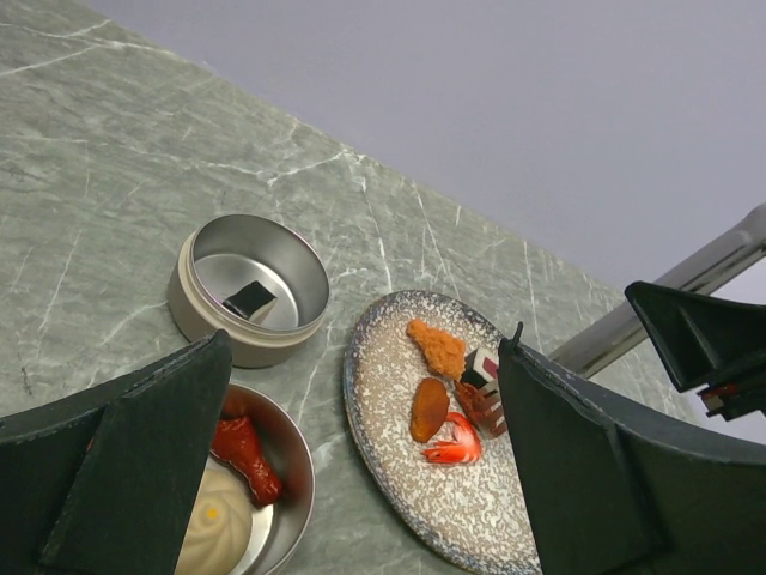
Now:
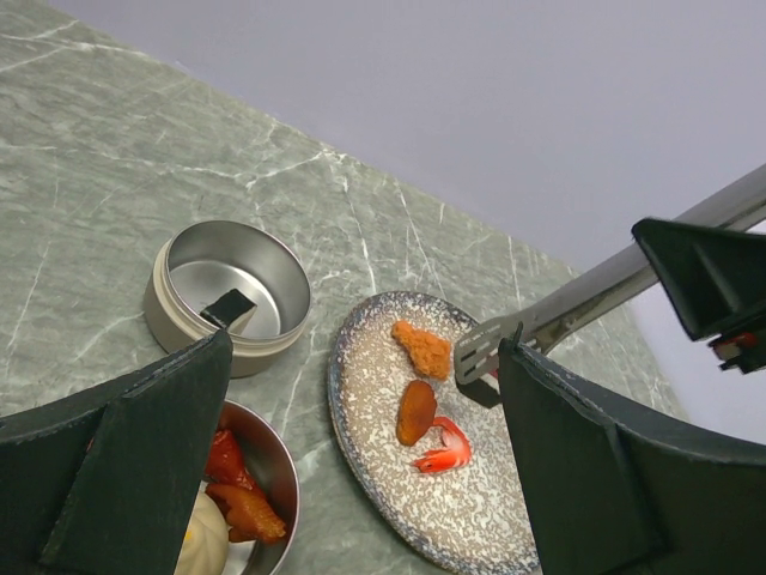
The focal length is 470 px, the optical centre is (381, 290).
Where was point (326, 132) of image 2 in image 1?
[346, 133]
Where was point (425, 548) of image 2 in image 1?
[435, 542]
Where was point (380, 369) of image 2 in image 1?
[394, 366]
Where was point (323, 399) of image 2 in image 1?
[339, 392]
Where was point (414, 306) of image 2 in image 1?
[429, 305]
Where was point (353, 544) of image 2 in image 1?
[364, 535]
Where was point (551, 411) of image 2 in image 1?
on the gripper
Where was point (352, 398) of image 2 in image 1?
[366, 393]
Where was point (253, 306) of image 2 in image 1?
[273, 298]
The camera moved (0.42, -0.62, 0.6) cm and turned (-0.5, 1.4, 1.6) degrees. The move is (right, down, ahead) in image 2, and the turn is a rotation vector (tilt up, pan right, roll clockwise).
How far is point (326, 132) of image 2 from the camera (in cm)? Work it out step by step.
Same point in image 1: (346, 133)
Lens distortion: small
Without the rotation = (346, 133) rotated by (0.5, -1.4, -1.6) degrees = (330, 129)
Shift in x = 330 - 326 = 4 px, too small to triangulate
Depth ≈ 63.4 cm
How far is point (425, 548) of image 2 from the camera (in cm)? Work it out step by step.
Same point in image 1: (435, 542)
Lens distortion: small
Without the rotation = (435, 542) rotated by (0.5, -1.4, -1.6) degrees = (430, 535)
Shift in y = 535 - 548 = -13 px
Pixels from centre = 535 - 290 = 245 px
Depth = (focal length · move down - pixels from centre · move ahead) / shift = (470 · (-0.62) - 245 · 0.6) / (-13) = (-291.4 - 147) / (-13) = -438.4 / (-13) = 33.7 cm
